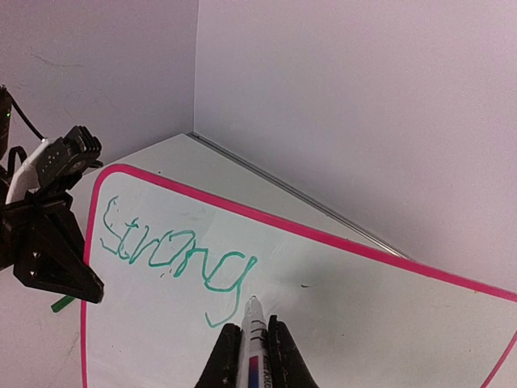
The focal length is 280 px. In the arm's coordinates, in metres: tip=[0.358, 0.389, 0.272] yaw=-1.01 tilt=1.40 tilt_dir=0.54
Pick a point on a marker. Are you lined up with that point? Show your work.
Marker: pixel (254, 373)
Spot straight below the gripper: (259, 333)
Offset right in the image ≈ -0.004 m
Offset up in the image ≈ -0.022 m
Image right, in the arm's axes = (cos(yaw), sin(yaw)) = (cos(-1.01), sin(-1.01)) = (0.532, -0.847)
Image up, in the arm's axes = (-sin(yaw), cos(yaw)) = (0.847, 0.532)
Move = offset right * image right + offset up * image up = -0.004 * (0.532, -0.847) + (-0.022) * (0.847, 0.532) = (-0.021, -0.008) m
Target = tip + move = (0.358, 0.389) + (-0.021, -0.008) = (0.337, 0.381) m
Distance to move = sqrt((-0.021)^2 + (-0.008)^2) = 0.022 m
Lined up (within 0.02 m)? 0.022 >= 0.02, so no
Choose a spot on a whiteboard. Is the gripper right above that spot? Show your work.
Whiteboard: pixel (180, 255)
Spot straight below the gripper: (259, 333)
Offset right in the image ≈ -0.047 m
Offset up in the image ≈ 0.081 m
Image right, in the arm's axes = (cos(yaw), sin(yaw)) = (cos(-1.01), sin(-1.01)) = (0.532, -0.847)
Image up, in the arm's axes = (-sin(yaw), cos(yaw)) = (0.847, 0.532)
Move = offset right * image right + offset up * image up = -0.047 * (0.532, -0.847) + 0.081 * (0.847, 0.532) = (0.044, 0.083) m
Target = tip + move = (0.358, 0.389) + (0.044, 0.083) = (0.402, 0.472) m
Distance to move = sqrt(0.044^2 + 0.083^2) = 0.094 m
Lined up (within 0.02 m)? 0.094 >= 0.02, so no
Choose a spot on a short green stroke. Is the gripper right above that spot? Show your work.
Short green stroke: pixel (151, 246)
Spot straight below the gripper: (259, 333)
Offset right in the image ≈ -0.071 m
Offset up in the image ≈ 0.087 m
Image right, in the arm's axes = (cos(yaw), sin(yaw)) = (cos(-1.01), sin(-1.01)) = (0.532, -0.847)
Image up, in the arm's axes = (-sin(yaw), cos(yaw)) = (0.847, 0.532)
Move = offset right * image right + offset up * image up = -0.071 * (0.532, -0.847) + 0.087 * (0.847, 0.532) = (0.036, 0.106) m
Target = tip + move = (0.358, 0.389) + (0.036, 0.106) = (0.394, 0.495) m
Distance to move = sqrt(0.036^2 + 0.106^2) = 0.112 m
Lined up (within 0.02 m)? 0.112 >= 0.02, so no
